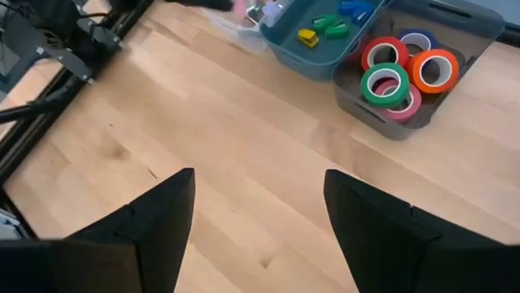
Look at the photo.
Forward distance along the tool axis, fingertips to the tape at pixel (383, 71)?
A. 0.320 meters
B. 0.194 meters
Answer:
A.
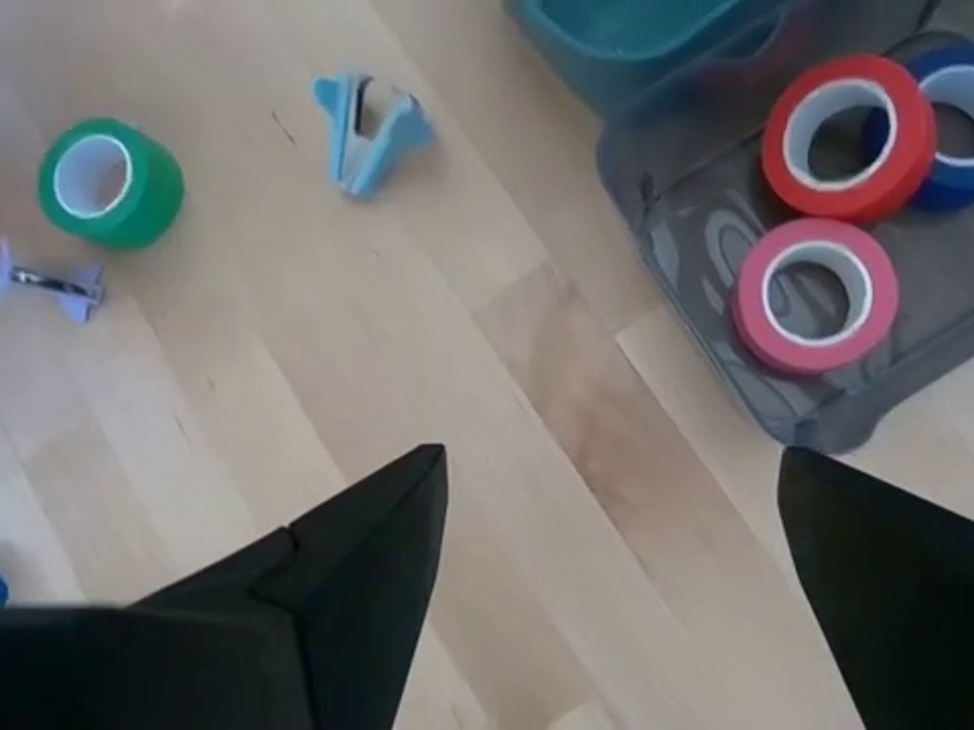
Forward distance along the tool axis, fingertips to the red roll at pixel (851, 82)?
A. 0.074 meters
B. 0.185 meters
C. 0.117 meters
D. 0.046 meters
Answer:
B.
